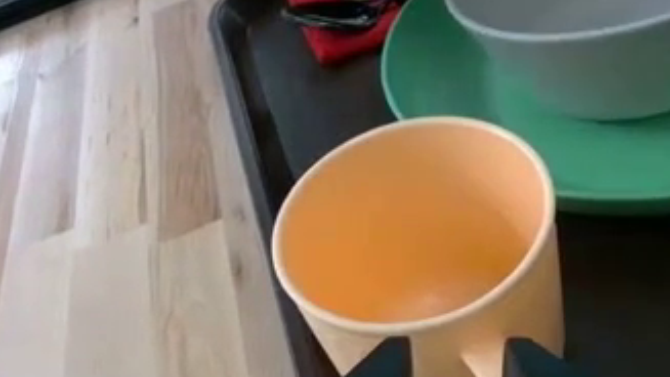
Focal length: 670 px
Operator: Point column 630, row 146 is how far from the camera?
[1] 92.9 centimeters
[2] 17.7 centimeters
[3] 53.5 centimeters
[4] 30.8 centimeters
Robot: [4] 30.8 centimeters
Operator: What depth does the camera see point column 543, row 136 at?
[1] 33.2 centimeters
[2] 61.2 centimeters
Robot: [1] 33.2 centimeters
Operator: Tell me the distance from the camera to point column 173, row 277.
[1] 18.1 centimeters
[2] 25.4 centimeters
[3] 49.8 centimeters
[4] 35.5 centimeters
Robot: [4] 35.5 centimeters
Operator: Say the depth of point column 462, row 54.
[1] 38.2 centimeters
[2] 68.4 centimeters
[3] 21.4 centimeters
[4] 122.3 centimeters
Robot: [1] 38.2 centimeters
